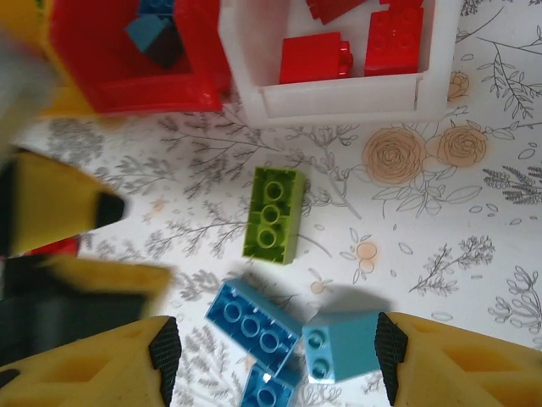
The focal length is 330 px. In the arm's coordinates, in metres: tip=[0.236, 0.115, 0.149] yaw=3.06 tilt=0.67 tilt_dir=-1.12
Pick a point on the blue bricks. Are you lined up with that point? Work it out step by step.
Blue bricks: pixel (254, 318)
Where the gripper would land if lowered straight down: (352, 280)
Gap right in the picture ≈ -0.063 m
Gap up in the picture ≈ -0.024 m
Picture right, in the arm's axes = (cos(yaw), sin(yaw)) = (cos(3.06), sin(3.06)) = (-0.997, 0.082)
Picture up, in the arm's axes = (-sin(yaw), cos(yaw)) = (-0.082, -0.997)
Move = gap right * picture right + gap up * picture up = -0.063 * (-0.997, 0.082) + (-0.024) * (-0.082, -0.997) = (0.065, 0.019) m
Target = tip + move = (0.236, 0.115) + (0.065, 0.019) = (0.301, 0.134) m
Length of the move = sqrt(0.065^2 + 0.019^2) = 0.068 m
Lined up (within 0.02 m)? 0.068 >= 0.02, so no
